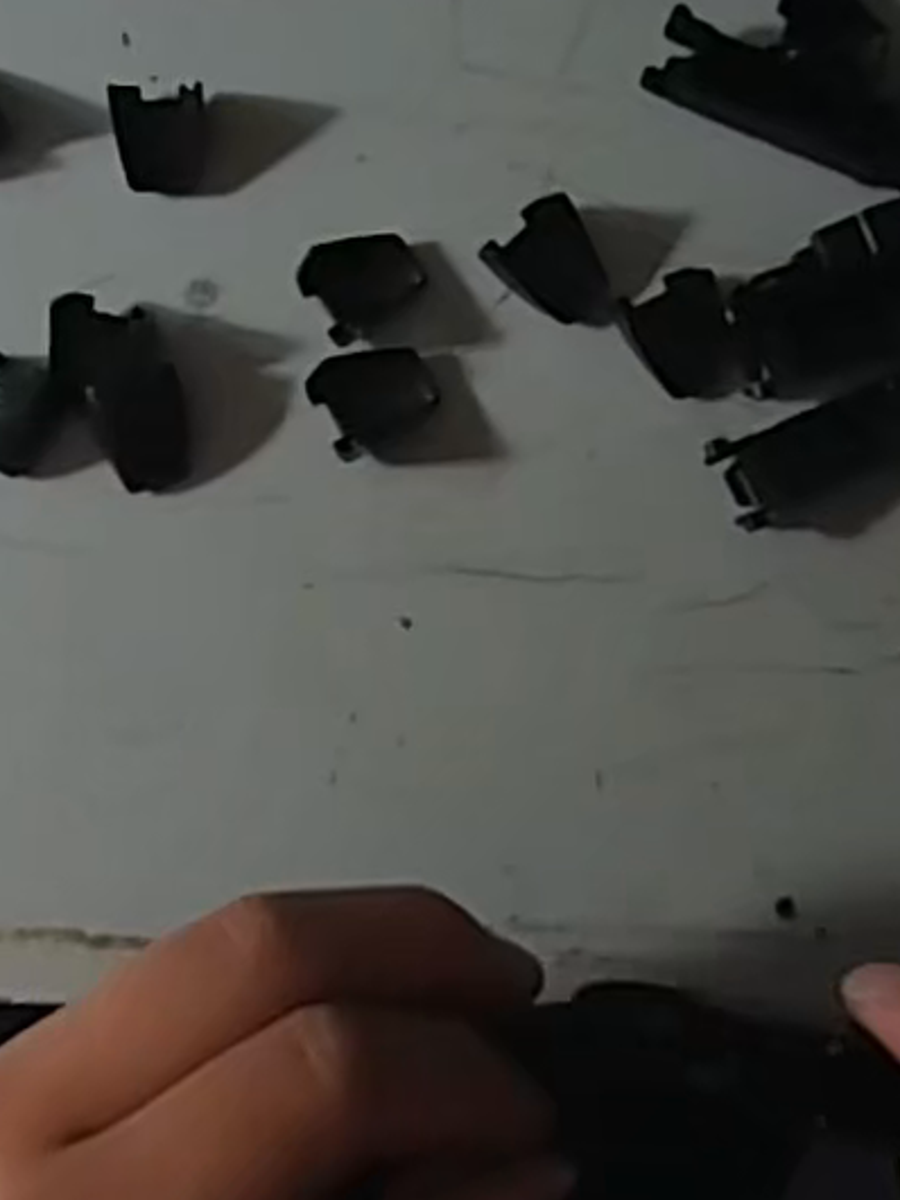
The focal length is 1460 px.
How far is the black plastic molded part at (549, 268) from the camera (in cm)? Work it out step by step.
Edge pixels: (520, 212), (616, 312)
Physical size ≈ 2.8 cm
Apparent size = sqrt((616 - 520)^2 + (312 - 212)^2) = 139 px
Distance from the camera = focal length * physical size / apparent size = 1460 * 2.8 / 139 = 29.4 cm
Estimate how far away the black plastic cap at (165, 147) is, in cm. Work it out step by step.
Edge pixels: (182, 85), (182, 197)
Physical size ≈ 2.3 cm
Apparent size = 197 - 85 = 112 px
Distance from the camera = focal length * physical size / apparent size = 1460 * 2.3 / 112 = 30.0 cm
